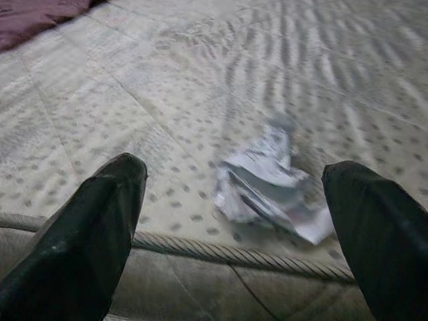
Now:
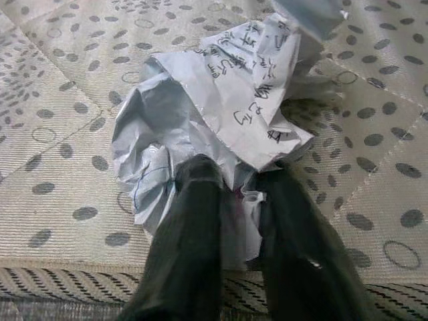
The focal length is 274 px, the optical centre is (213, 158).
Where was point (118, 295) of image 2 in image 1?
[217, 251]
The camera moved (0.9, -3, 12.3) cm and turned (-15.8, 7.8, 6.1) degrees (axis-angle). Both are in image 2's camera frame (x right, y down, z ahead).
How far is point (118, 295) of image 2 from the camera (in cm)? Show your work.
In image 1: (217, 251)
Lens distortion: small
With the camera's turn undone = (217, 251) rotated by (15.8, -7.8, -6.1) degrees = (186, 173)
Parallax in y = 173 - 295 = -122 px
Pixels from centre = 173 - 158 = 15 px
Depth = (focal length * move down - pixels from centre * move ahead) / parallax = (274 * (-3) - 15 * 12.3) / (-122) = (-822 - 184.5) / (-122) = -1006.5 / (-122) = 8.2 cm
